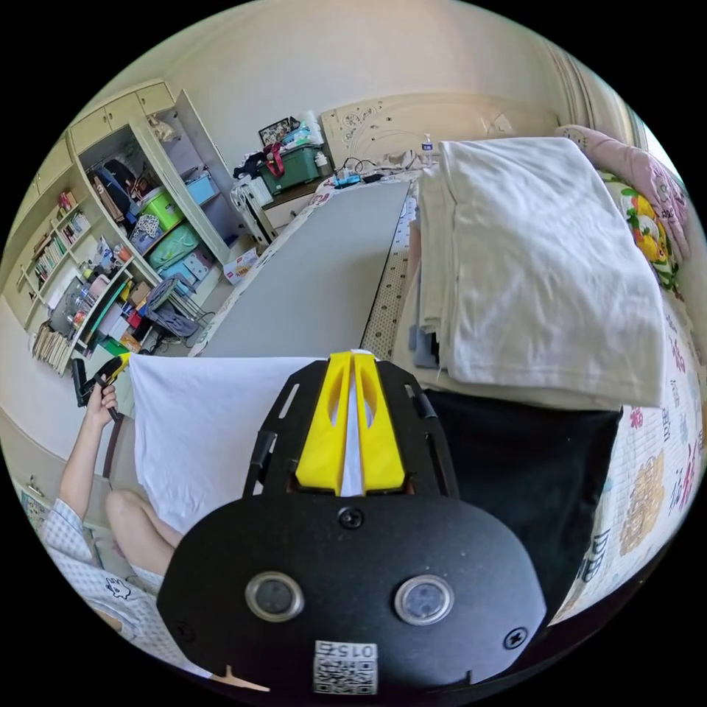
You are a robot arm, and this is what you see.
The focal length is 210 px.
The point at (182, 333) appears at a camera distance of 2094 mm.
Relative to the camera, the point at (199, 318) sits at a depth of 2396 mm.
Depth comparison of the point at (464, 202) and the point at (367, 203): the farther is the point at (367, 203).
In camera coordinates, the point at (303, 270) has a depth of 793 mm.
The point at (409, 194) is at a depth of 1042 mm.
The distance between the lens and the point at (529, 372) is 231 mm.
